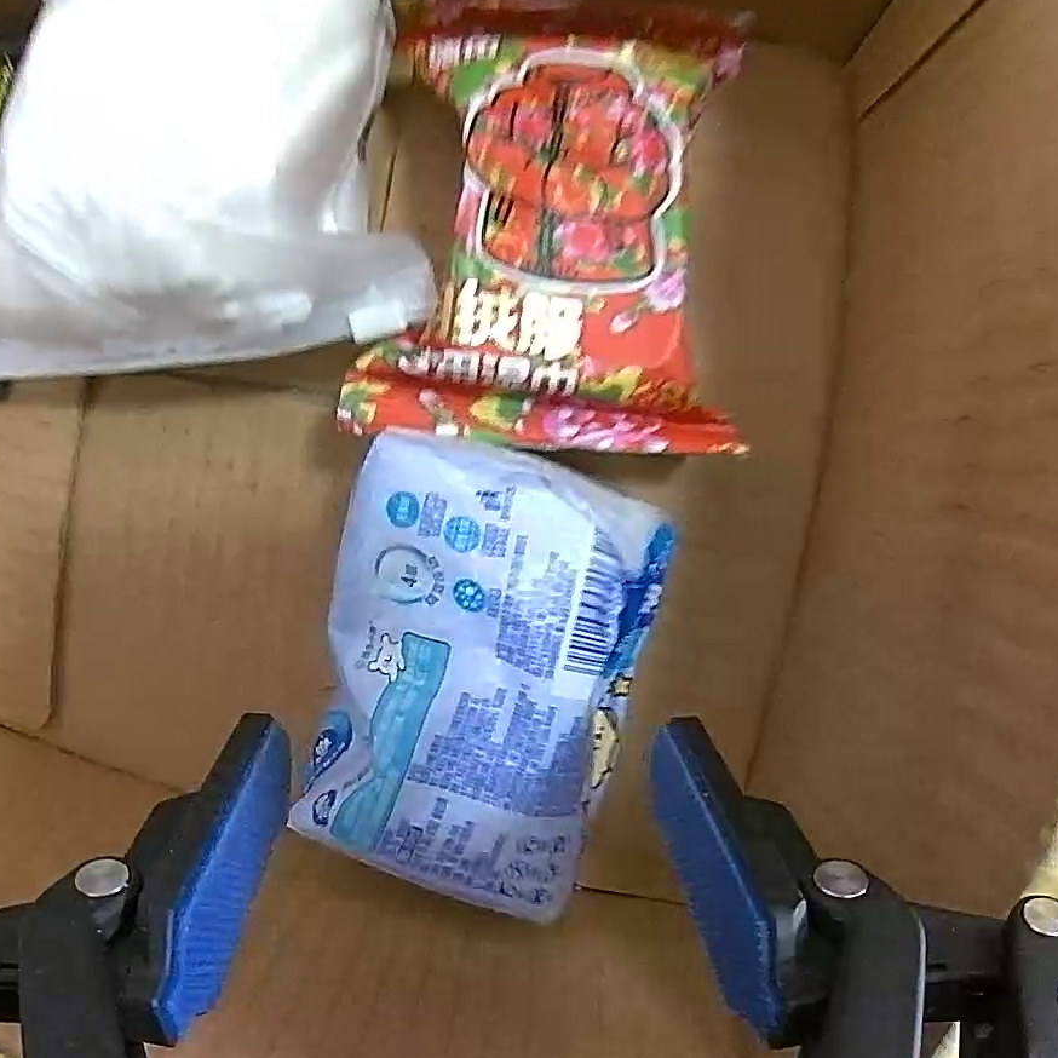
After exchanging the two side halves of this picture, would the left half contain the white pouch at (180,172)?

no

If the arm picks up objects in order from the left of the image to the right, which does it grab first, the white pouch at (180,172) or the pale blue packet at (496,593)?

the white pouch

